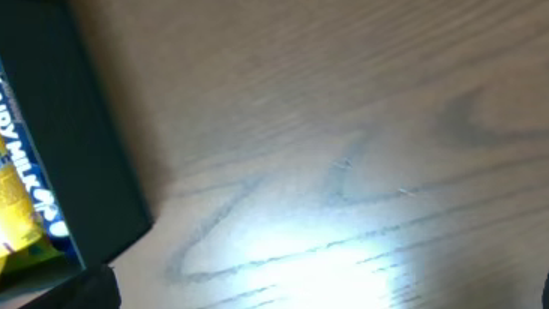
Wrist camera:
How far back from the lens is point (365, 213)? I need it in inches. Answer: 13.5 in.
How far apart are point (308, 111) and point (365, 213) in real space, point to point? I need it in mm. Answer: 82 mm.
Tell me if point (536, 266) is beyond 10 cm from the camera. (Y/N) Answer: Y.
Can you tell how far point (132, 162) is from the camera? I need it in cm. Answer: 37.4 cm.
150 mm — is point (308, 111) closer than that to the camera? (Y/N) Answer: N.
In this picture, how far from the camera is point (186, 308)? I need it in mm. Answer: 392 mm.
